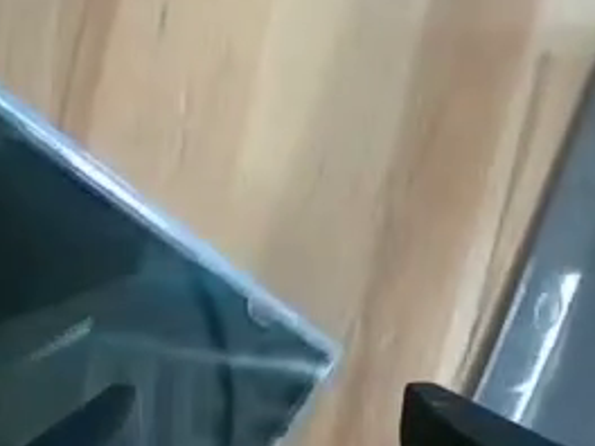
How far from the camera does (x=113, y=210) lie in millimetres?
144

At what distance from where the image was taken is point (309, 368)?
18.1 centimetres

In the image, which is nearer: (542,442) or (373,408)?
(542,442)

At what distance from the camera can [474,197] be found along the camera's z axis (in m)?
0.205

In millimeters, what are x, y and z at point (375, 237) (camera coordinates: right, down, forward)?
(19, 4, 186)

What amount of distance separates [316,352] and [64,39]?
94 mm

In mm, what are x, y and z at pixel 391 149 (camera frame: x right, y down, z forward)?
(22, -17, 184)

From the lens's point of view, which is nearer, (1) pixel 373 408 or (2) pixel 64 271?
(2) pixel 64 271

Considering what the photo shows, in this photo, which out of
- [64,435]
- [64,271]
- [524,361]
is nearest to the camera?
[64,435]

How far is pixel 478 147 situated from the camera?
0.202m

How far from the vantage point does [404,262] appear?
0.636 feet

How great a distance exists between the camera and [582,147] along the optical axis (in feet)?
0.745

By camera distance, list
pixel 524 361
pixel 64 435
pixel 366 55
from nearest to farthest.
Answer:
pixel 64 435
pixel 366 55
pixel 524 361

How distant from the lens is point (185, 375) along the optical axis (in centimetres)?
15.9

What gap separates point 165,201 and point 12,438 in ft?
0.187

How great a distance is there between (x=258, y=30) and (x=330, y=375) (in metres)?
0.085

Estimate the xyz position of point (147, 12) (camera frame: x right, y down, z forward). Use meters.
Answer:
(-0.029, -0.040, 0.142)

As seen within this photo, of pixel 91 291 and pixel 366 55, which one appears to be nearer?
pixel 91 291

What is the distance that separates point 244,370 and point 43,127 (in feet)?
0.237

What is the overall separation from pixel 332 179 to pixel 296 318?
34 millimetres

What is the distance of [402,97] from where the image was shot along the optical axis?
7.22 inches

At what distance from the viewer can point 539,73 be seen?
21.2cm

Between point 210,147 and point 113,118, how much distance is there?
0.074 feet
